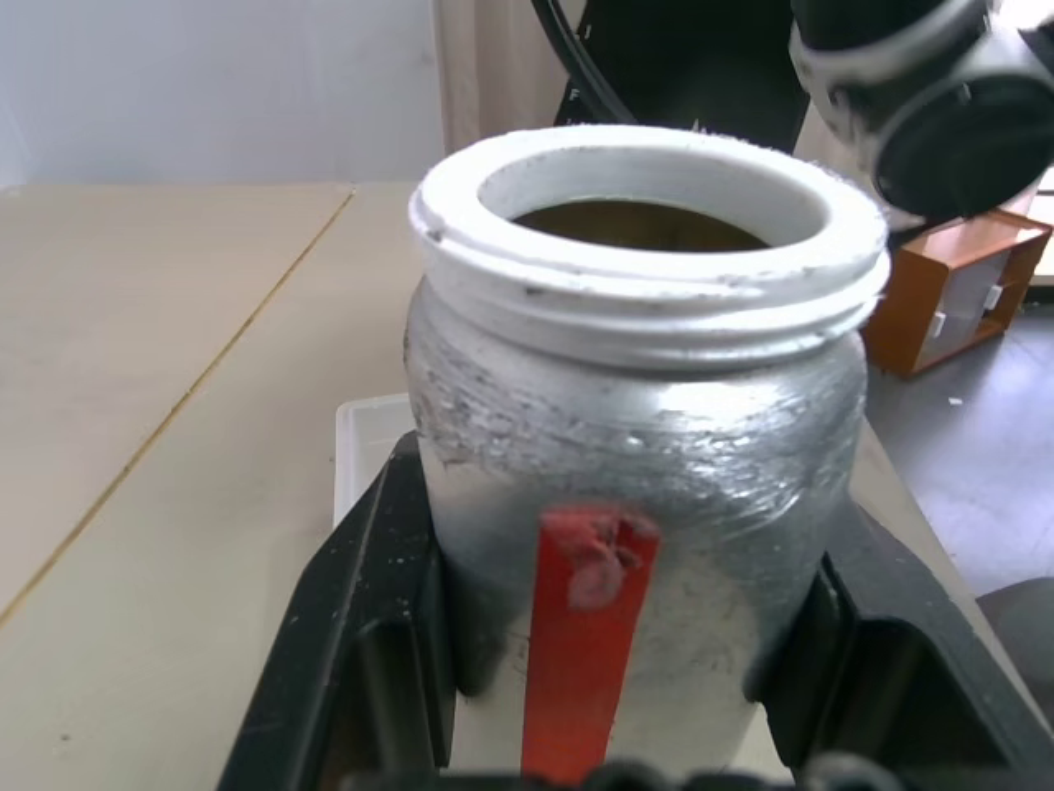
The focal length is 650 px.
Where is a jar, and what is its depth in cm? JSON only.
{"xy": [638, 374], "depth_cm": 5.2}
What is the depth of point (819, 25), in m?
0.231
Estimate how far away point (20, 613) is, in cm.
25.3
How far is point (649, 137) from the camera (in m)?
0.066
